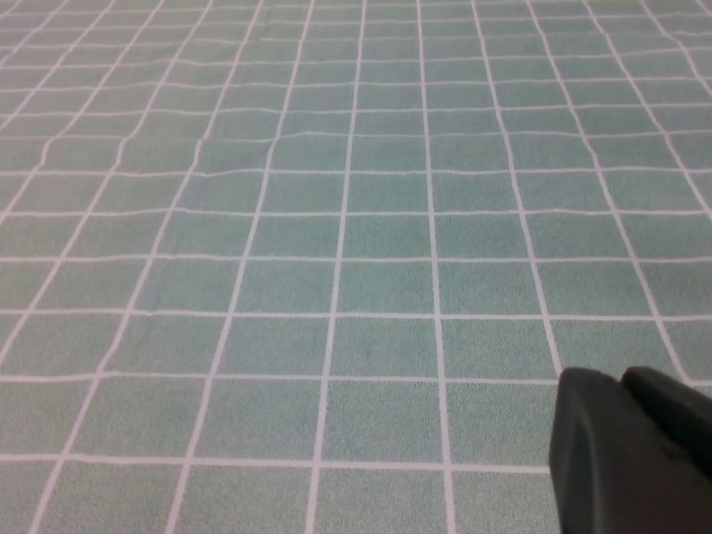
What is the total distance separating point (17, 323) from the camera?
30.1 cm

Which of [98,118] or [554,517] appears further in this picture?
[98,118]

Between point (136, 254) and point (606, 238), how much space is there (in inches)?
9.03

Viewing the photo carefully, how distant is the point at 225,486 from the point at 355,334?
0.275ft

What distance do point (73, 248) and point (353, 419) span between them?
178 millimetres

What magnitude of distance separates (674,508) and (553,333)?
218mm

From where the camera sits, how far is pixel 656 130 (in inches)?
15.55

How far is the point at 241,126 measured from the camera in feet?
1.386

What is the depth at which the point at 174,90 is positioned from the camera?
1.518 feet

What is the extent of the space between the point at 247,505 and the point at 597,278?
7.14 inches

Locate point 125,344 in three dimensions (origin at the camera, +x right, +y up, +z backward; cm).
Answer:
(-9.7, -2.9, -28.9)

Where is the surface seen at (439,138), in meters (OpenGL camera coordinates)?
(0.053, 0.082, -0.400)

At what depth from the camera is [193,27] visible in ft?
1.795

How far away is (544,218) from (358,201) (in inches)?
3.76

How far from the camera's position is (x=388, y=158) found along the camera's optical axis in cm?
38.7

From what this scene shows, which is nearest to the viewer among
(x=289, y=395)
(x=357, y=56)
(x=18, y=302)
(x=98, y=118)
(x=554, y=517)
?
(x=554, y=517)

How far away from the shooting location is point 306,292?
0.308 metres

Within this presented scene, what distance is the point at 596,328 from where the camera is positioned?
282mm

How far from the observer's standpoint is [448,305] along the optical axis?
0.297 metres

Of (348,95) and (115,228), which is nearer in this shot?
(115,228)

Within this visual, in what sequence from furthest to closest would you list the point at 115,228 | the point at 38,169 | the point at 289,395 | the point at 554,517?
the point at 38,169 → the point at 115,228 → the point at 289,395 → the point at 554,517

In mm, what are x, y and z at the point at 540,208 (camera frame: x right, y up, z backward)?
(96, 34, -345)

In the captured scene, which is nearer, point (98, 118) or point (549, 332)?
point (549, 332)
